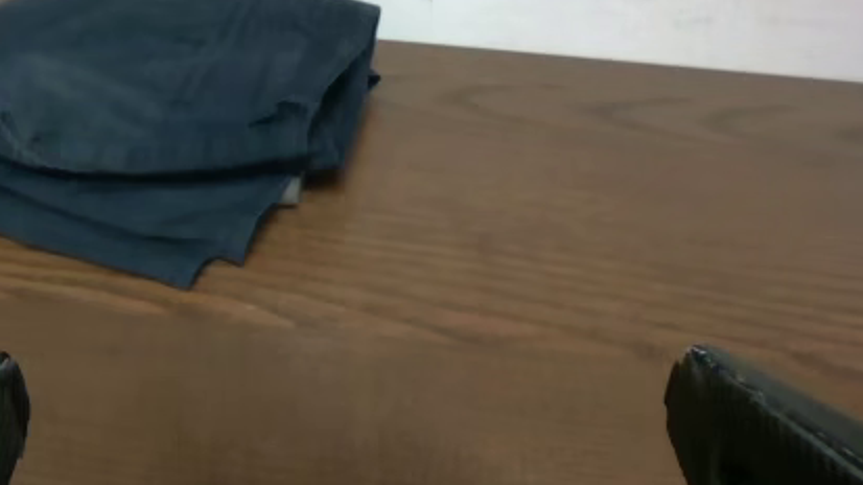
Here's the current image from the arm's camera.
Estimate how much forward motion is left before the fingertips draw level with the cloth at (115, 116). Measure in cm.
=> 26.6
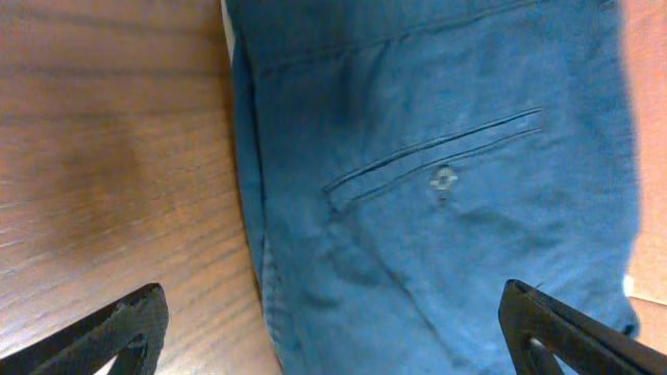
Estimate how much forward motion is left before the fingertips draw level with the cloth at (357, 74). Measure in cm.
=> 10.7
